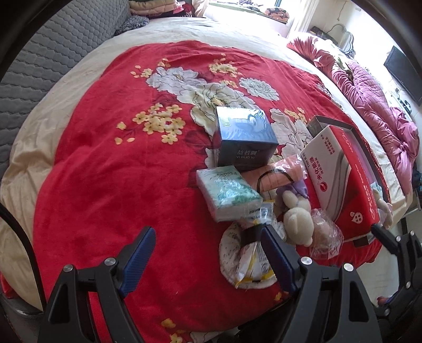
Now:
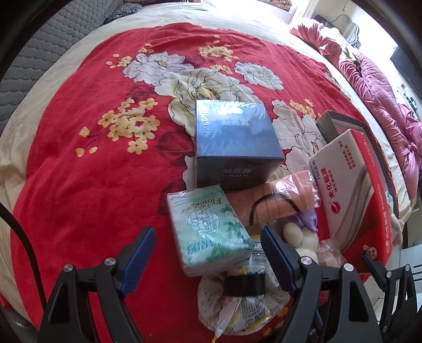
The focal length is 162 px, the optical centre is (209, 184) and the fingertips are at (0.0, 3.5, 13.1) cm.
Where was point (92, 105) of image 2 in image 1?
[123, 106]
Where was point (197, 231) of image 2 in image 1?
[223, 187]
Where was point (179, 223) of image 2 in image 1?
[209, 184]
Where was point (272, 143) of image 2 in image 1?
[271, 136]
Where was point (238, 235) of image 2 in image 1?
[251, 192]
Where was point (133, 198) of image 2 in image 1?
[168, 174]
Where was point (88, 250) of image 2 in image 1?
[125, 217]
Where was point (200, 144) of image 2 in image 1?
[221, 133]
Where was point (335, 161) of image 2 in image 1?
[319, 151]
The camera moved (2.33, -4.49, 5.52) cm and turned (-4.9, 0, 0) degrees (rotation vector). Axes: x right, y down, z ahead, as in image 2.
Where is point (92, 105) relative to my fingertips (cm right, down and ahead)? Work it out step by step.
In image 1: (123, 106)
Lens distortion: too large to triangulate
Depth: about 18.5 cm
Right of the camera: about -18.7 cm
Down from the camera: about -12.6 cm
Offset = (right, down, depth) - fingertips = (-18.7, -12.6, 18.5) - (0.0, 3.5, 13.1) = (-18.7, -16.1, 5.4) cm
Between the fingers? no
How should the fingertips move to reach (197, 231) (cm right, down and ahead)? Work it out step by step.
In image 1: (223, 187)
Lens distortion: small
With the camera's turn undone = (223, 187) rotated by (4.9, 0, 0) degrees = (223, 173)
Disparity in y = 173 - 231 = -58 px
Pixels from centre = 173 - 184 = -11 px
Depth = (focal length * move down - pixels from centre * move ahead) / disparity = (162 * (-4.49) - (-11) * 5.52) / (-58) = (-727.38 - (-60.72)) / (-58) = -666.66 / (-58) = 11.5 cm
Right of the camera: about -0.9 cm
Down from the camera: about 3.5 cm
Offset = (right, down, depth) - fingertips = (-0.9, 3.5, 11.5) - (0.0, 3.5, 13.1) = (-0.9, 0.0, -1.6) cm
Between the fingers? yes
